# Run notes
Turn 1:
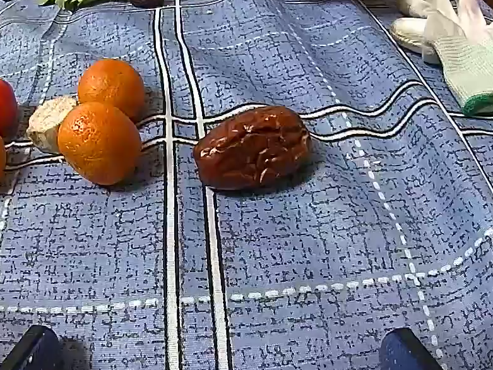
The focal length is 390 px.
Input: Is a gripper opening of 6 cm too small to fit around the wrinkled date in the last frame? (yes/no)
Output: no
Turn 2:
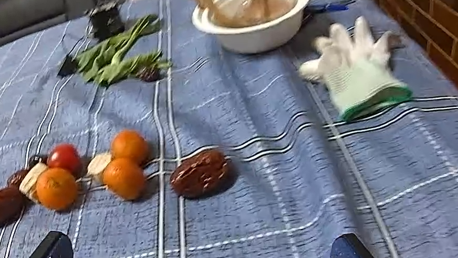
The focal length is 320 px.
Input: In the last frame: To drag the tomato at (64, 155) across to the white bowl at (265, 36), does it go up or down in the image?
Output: up
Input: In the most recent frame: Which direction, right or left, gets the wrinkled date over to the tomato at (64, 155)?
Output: left
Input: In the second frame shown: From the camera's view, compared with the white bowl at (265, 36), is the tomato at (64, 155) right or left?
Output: left
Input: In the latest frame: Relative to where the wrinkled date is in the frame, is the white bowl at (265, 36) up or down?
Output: up
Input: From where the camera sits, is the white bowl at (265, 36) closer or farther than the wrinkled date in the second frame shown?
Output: farther
